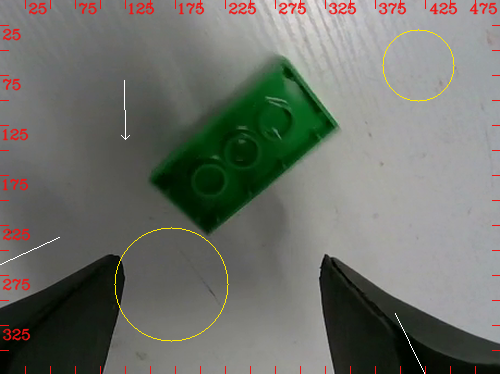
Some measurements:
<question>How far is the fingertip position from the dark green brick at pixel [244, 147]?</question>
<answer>about 4.4 centimetres</answer>
